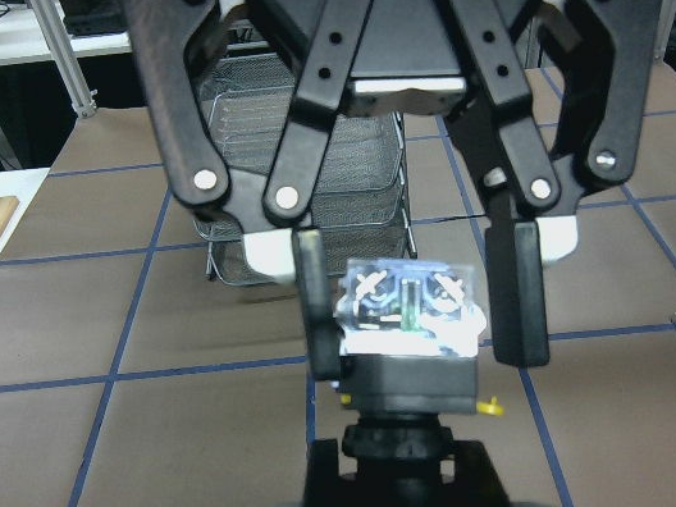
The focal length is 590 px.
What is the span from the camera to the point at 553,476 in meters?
0.566

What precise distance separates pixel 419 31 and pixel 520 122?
3.4 cm

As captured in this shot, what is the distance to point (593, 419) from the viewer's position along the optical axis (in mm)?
608

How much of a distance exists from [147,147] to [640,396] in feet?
2.982

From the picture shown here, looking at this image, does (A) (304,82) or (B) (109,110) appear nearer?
(A) (304,82)

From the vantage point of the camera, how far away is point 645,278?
0.750 meters

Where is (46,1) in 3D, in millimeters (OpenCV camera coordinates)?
(-539, -466, 1114)

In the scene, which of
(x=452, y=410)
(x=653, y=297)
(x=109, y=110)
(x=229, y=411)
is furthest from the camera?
(x=109, y=110)

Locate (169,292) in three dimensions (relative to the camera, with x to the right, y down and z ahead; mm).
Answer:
(-230, 54, 816)

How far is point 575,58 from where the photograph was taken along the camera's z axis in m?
0.164

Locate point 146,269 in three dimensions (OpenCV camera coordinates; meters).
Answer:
(-0.274, 0.023, 0.857)

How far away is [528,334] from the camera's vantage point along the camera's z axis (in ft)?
0.504

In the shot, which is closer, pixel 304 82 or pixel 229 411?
pixel 304 82

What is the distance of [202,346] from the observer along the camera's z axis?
735mm

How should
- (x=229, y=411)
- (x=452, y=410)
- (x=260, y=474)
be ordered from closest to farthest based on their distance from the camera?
(x=452, y=410), (x=260, y=474), (x=229, y=411)

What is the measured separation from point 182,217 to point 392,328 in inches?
33.29

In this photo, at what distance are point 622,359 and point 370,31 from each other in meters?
0.626

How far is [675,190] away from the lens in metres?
0.880

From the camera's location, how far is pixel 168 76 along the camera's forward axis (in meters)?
0.145

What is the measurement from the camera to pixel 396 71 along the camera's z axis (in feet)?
0.488

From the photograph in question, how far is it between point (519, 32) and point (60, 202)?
3.264 feet

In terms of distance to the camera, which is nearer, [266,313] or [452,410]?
[452,410]

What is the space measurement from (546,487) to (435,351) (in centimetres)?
49.4
